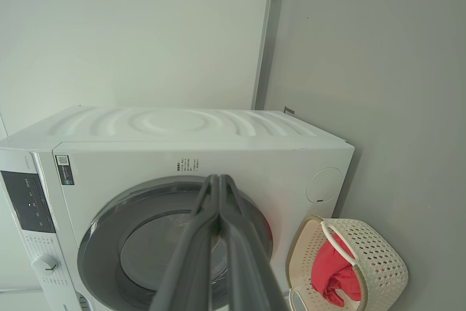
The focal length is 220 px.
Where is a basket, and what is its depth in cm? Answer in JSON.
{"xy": [379, 268], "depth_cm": 37.2}
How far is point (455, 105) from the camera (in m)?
0.311
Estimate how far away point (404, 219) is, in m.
0.398
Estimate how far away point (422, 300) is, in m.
0.364
